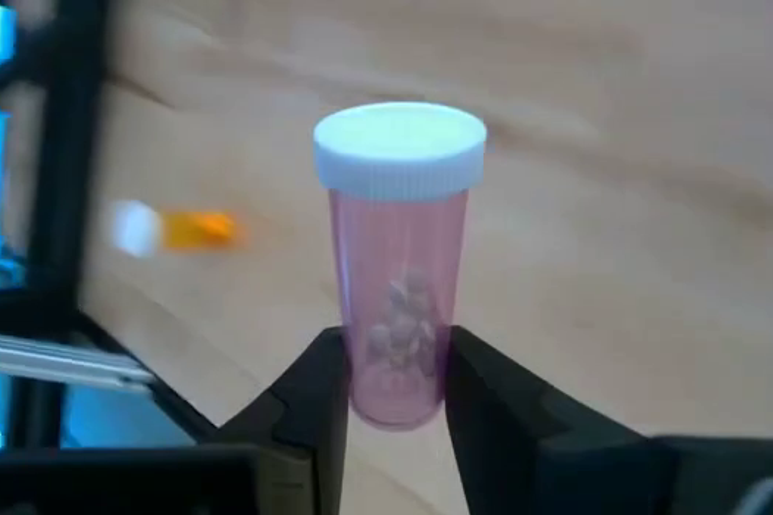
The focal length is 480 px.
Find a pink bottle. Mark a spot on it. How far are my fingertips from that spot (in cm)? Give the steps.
Where the fingertips would meet: pixel (397, 347), depth: about 10.9 cm
Pink bottle: pixel (398, 149), depth: about 7.2 cm
Ahead = object depth - fingertip depth = 7.2 - 10.9 = -3.7 cm
Right of the fingertips: about -0.3 cm
Down from the fingertips: about -3.6 cm
Distance = sqrt(ahead^2 + right^2 + down^2) = sqrt((-3.7)^2 + (-0.3)^2 + (-3.6)^2) = 5.2 cm
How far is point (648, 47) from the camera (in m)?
0.162
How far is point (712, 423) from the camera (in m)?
0.160
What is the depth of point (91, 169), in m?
0.364
